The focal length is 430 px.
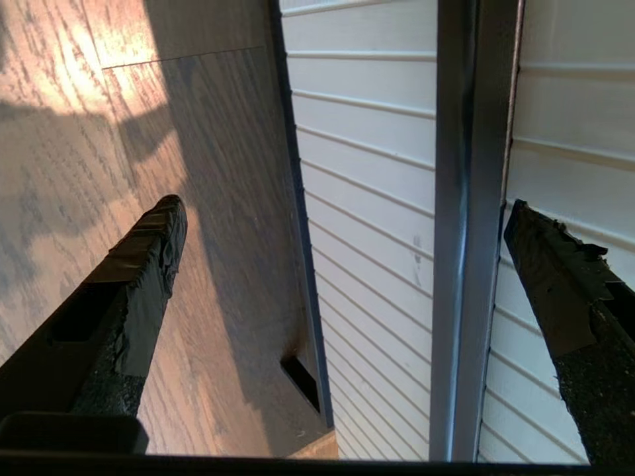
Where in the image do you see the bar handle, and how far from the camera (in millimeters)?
[469,231], 146 millimeters

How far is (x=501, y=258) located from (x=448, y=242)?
0.061 feet

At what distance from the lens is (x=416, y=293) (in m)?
0.20

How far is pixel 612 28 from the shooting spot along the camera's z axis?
0.330 ft

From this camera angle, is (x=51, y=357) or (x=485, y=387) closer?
(x=51, y=357)

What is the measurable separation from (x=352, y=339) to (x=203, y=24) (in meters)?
0.25

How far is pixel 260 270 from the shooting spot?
16.51 inches

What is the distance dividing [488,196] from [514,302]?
0.136 ft

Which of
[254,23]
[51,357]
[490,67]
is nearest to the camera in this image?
[51,357]

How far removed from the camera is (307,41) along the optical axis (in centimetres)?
21.7

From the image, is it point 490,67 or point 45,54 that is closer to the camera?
point 490,67

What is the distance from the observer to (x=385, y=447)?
29.6cm

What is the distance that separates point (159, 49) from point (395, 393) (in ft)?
0.93

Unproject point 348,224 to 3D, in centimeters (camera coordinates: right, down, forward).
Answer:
(1.7, -0.8, 24.1)

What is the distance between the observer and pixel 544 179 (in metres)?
0.13

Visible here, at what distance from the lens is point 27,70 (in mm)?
271

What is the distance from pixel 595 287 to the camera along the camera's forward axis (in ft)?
0.30

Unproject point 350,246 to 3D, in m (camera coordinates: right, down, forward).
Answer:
(0.019, 0.005, 0.246)
